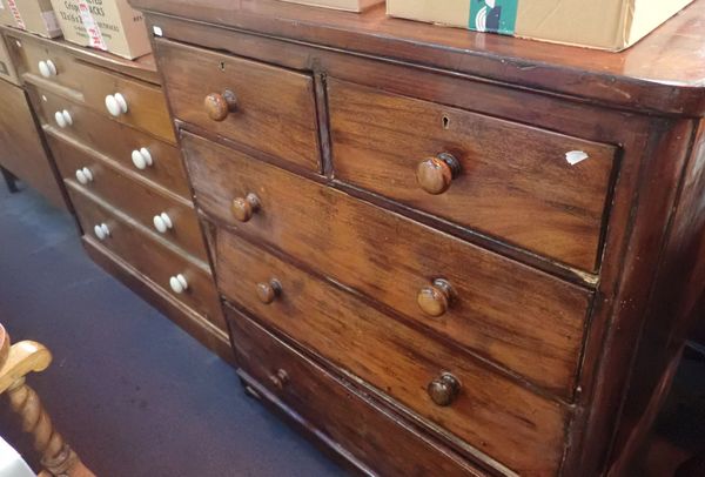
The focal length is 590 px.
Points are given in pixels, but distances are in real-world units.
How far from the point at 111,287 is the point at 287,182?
1.24 metres

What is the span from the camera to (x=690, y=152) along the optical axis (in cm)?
54

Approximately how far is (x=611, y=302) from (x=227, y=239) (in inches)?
29.6

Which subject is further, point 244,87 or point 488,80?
point 244,87

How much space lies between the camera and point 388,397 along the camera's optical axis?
39.6 inches

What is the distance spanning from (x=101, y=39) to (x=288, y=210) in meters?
0.73

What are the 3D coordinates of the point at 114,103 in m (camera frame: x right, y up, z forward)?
(-0.54, 0.30, 1.33)

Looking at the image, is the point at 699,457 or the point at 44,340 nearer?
the point at 699,457

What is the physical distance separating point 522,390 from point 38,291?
5.61 ft

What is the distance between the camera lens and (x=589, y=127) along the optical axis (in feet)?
1.79

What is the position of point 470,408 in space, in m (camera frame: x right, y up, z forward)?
(0.17, -0.25, 0.86)

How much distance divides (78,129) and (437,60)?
1.33 meters

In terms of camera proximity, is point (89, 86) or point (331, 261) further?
point (89, 86)

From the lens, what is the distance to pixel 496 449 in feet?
2.82

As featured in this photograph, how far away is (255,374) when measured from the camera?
1.38 meters

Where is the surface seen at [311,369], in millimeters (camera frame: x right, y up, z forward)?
(-80, -257, 1150)

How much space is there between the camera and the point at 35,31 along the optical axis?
4.99 ft

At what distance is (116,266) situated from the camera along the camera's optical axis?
1.89 meters

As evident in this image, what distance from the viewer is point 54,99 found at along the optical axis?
165 centimetres

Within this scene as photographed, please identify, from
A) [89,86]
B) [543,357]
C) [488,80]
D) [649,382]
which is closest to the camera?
[488,80]

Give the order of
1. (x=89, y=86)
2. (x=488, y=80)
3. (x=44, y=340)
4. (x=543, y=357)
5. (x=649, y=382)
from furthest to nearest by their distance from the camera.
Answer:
(x=44, y=340)
(x=89, y=86)
(x=649, y=382)
(x=543, y=357)
(x=488, y=80)

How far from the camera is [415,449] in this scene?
3.31 ft

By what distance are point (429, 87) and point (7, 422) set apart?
143 centimetres
